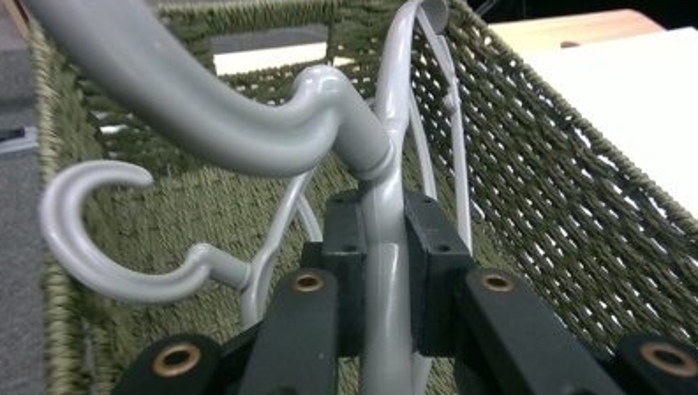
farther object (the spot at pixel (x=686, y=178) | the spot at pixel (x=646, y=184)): the spot at pixel (x=686, y=178)
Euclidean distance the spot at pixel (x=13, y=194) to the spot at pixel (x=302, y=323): 120 centimeters
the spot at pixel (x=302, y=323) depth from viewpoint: 6 centimeters
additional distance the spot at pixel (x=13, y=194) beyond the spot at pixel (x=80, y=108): 72 centimeters
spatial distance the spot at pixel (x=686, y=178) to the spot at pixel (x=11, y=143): 141 centimeters
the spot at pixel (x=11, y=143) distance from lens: 102 centimeters
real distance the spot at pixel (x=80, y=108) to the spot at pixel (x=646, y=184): 30 centimeters
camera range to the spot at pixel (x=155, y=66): 5 centimeters
